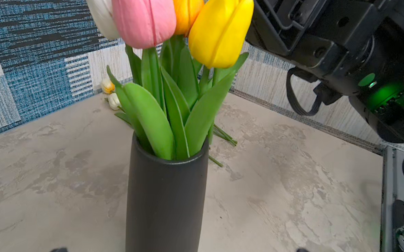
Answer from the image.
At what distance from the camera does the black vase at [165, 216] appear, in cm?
~20.6 cm
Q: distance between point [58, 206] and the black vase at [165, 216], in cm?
~26.4 cm
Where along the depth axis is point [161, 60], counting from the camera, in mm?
~178 mm
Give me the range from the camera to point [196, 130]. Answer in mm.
~176 mm
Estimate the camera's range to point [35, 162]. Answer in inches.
~16.7 in
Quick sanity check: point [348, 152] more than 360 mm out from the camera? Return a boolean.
True
